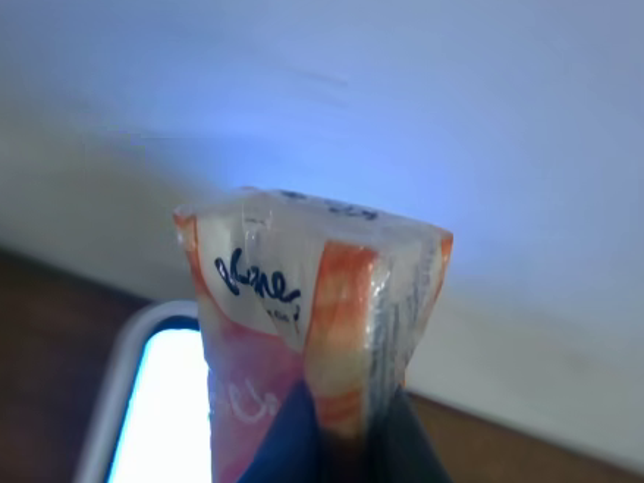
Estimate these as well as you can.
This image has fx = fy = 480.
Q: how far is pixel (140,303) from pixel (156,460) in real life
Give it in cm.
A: 12.9 cm
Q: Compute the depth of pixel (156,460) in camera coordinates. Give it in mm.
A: 203 mm
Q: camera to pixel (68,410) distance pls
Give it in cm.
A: 26.7 cm
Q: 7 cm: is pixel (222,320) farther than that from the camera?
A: yes
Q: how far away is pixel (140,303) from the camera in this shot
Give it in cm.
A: 31.1 cm
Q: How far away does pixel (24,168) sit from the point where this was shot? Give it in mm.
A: 257 mm
